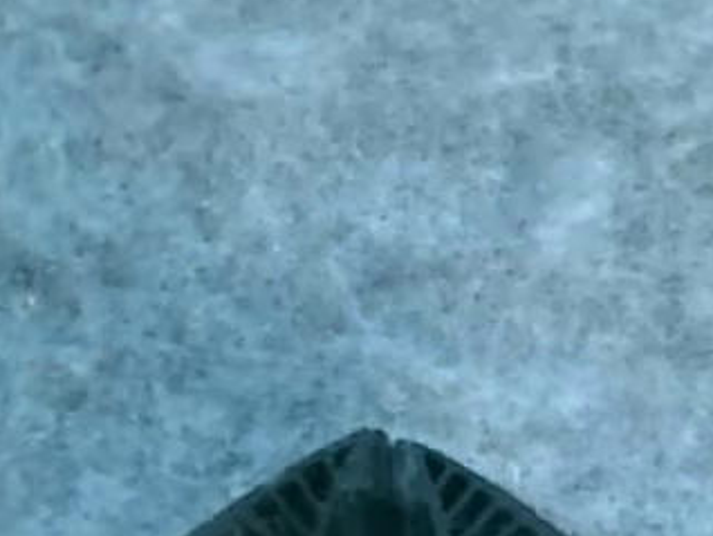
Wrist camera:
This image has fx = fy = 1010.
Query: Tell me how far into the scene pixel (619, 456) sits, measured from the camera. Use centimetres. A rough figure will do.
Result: 13cm.
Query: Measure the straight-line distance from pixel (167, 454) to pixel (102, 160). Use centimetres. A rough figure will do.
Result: 4cm.
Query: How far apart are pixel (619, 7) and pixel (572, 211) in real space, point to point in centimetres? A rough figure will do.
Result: 3cm.
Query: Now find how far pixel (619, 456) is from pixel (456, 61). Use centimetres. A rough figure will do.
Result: 6cm.
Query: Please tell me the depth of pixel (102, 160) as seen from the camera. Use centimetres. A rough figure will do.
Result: 14cm.
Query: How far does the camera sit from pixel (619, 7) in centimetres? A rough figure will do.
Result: 13cm.
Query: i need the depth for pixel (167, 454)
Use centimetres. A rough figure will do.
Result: 14cm.
